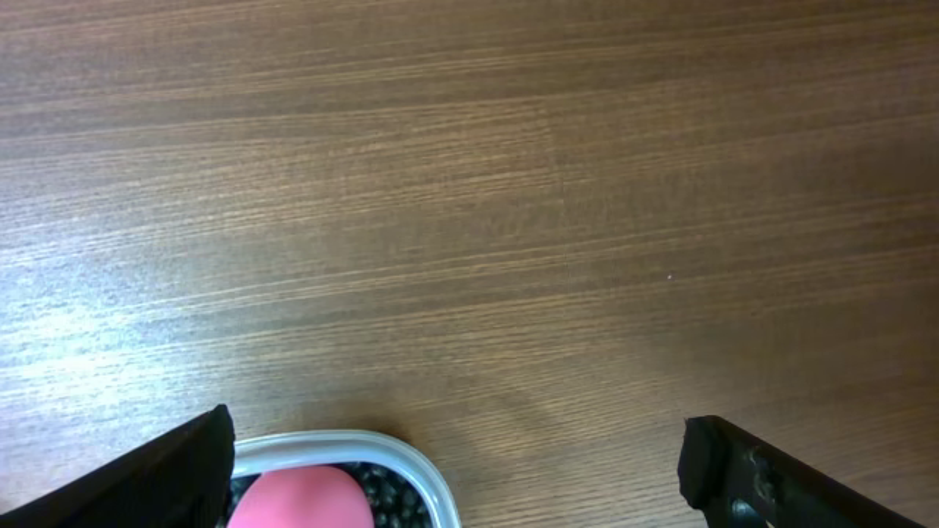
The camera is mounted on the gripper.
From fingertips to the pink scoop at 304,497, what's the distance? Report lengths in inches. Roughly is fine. Around 6 inches.
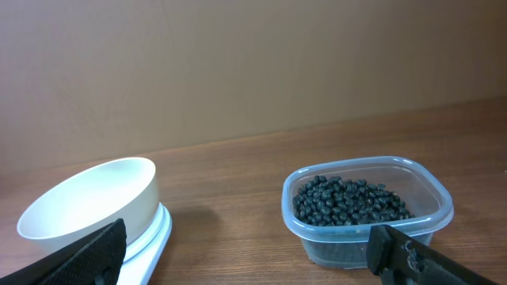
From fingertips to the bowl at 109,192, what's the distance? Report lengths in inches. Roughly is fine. Around 15 inches.
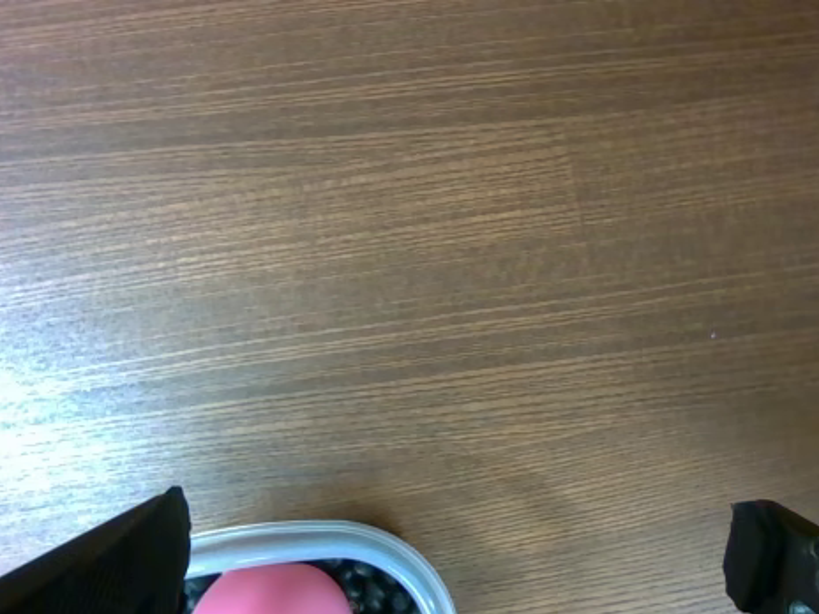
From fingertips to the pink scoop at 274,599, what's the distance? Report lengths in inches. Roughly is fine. Around 6 inches.
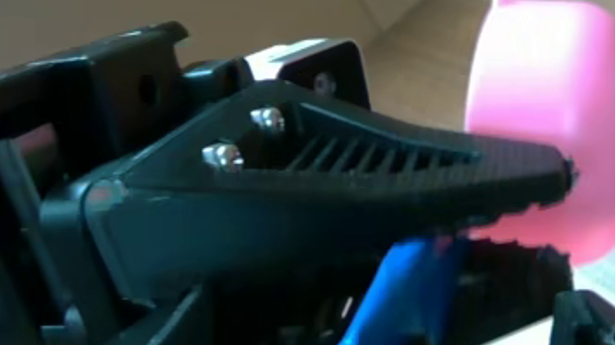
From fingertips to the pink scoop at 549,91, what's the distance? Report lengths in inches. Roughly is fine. Around 2 inches.
